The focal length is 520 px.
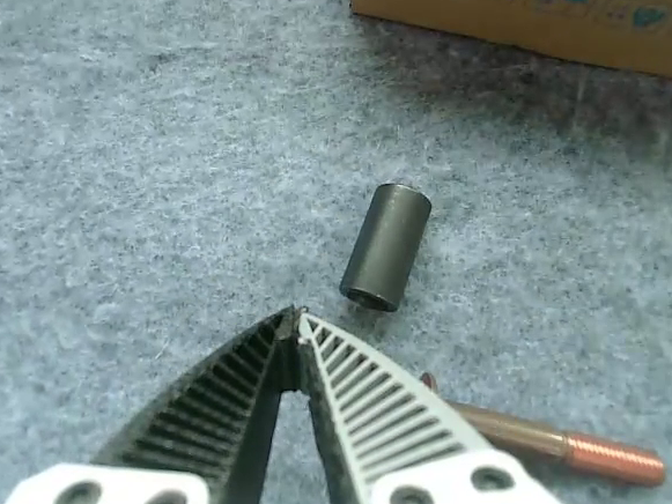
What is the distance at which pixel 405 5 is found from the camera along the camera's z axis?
0.17 metres

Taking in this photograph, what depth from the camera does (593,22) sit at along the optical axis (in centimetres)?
16.2

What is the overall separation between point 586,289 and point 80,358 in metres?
0.15

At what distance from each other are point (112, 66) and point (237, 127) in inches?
1.96

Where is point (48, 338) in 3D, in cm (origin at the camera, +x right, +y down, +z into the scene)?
(-8.5, 2.5, 15.4)

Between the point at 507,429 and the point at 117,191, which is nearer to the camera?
the point at 507,429

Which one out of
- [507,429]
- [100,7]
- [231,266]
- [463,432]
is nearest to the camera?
[463,432]

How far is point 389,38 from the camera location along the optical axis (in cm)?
18.2

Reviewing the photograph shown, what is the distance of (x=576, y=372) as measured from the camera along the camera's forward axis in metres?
0.15

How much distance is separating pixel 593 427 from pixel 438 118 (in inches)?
4.09

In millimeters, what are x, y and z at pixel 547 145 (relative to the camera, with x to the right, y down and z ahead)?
(69, -35, 171)

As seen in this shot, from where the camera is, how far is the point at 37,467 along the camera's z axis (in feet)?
0.47

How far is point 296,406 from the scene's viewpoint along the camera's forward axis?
5.87 inches

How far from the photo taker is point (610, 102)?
176 mm

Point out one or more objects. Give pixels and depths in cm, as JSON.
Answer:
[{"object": "loose sleeve", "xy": [386, 247], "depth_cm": 14.6}, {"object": "loose bolt", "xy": [549, 443], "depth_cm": 13.9}]

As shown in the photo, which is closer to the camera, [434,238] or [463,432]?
[463,432]

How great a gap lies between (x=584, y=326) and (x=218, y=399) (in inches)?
4.42

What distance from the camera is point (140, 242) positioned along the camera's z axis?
16.2cm
